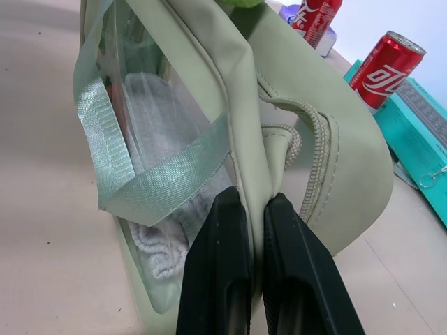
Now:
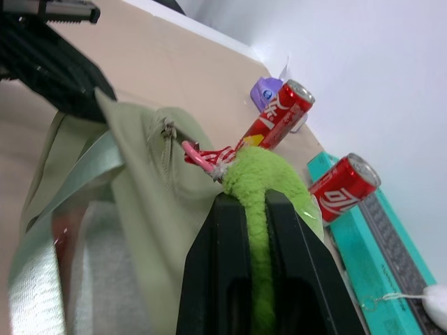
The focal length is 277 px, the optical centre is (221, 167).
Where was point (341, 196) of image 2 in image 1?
[385, 74]
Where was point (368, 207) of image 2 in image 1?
[415, 104]
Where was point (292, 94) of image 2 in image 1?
out of view
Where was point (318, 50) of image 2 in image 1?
out of view
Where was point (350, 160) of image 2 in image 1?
[391, 35]
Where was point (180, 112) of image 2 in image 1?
out of view
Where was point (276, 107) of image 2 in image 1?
[305, 13]
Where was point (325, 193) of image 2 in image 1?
[368, 76]
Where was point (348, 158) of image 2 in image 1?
[387, 35]
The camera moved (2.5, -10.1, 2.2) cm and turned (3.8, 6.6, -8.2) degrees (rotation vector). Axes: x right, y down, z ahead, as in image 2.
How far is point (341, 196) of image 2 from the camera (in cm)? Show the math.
In image 1: (385, 74)
Lens distortion: small
Without the rotation = (385, 74) rotated by (-3.8, -6.6, 8.2) degrees = (352, 119)
Disparity in y = 119 − 196 = -77 px
Pixels from centre = 119 − 167 = -48 px
Depth = (focal length × move down − pixels from centre × move ahead) ÷ disparity = (277 × (-10.1) − (-48) × 2.2) ÷ (-77) = (-2797.7 − (-105.6)) ÷ (-77) = -2692.1 ÷ (-77) = 35.0 cm
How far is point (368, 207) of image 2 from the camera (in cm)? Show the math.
In image 1: (415, 104)
Lens distortion: small
Without the rotation = (415, 104) rotated by (-3.8, -6.6, 8.2) degrees = (374, 150)
Disparity in y = 150 − 207 = -57 px
Pixels from centre = 150 − 167 = -17 px
Depth = (focal length × move down − pixels from centre × move ahead) ÷ disparity = (277 × (-10.1) − (-17) × 2.2) ÷ (-57) = (-2797.7 − (-37.4)) ÷ (-57) = -2760.3 ÷ (-57) = 48.4 cm
